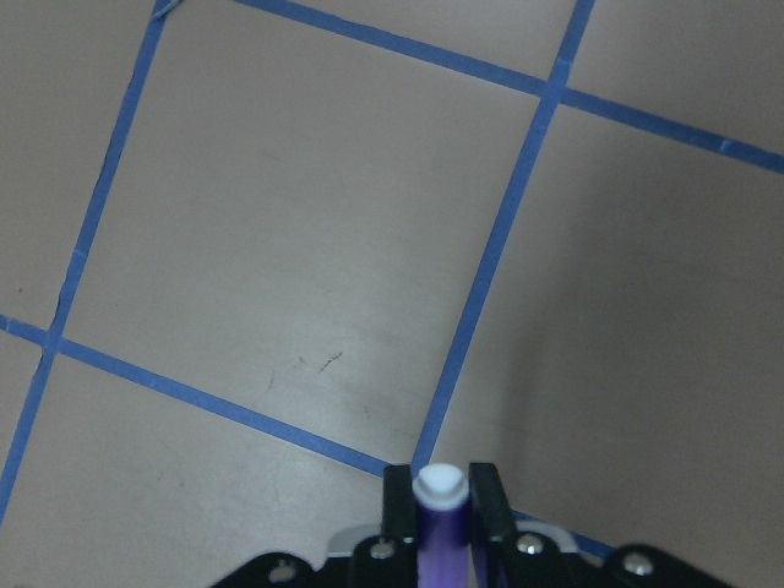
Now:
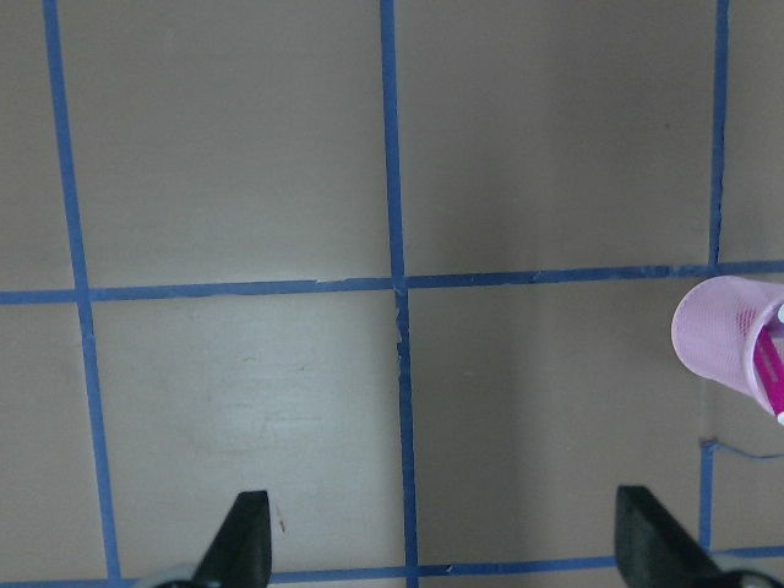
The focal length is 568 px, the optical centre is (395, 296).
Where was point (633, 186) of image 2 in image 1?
out of view
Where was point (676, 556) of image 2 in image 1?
on the gripper
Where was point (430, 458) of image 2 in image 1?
out of view
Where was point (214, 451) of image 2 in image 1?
out of view
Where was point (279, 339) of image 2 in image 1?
out of view
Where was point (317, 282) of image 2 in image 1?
out of view
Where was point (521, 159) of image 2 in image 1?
out of view
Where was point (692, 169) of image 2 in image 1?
out of view
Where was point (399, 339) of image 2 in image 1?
out of view
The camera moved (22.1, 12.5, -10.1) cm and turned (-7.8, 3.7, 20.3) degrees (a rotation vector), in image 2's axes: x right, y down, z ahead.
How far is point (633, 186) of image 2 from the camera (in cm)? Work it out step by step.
Same point in image 1: out of view, so can't triangulate
Depth ~ 44.8 cm
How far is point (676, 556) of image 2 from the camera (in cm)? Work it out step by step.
Same point in image 1: it moves with the camera, so can't triangulate
Depth ~ 11.4 cm
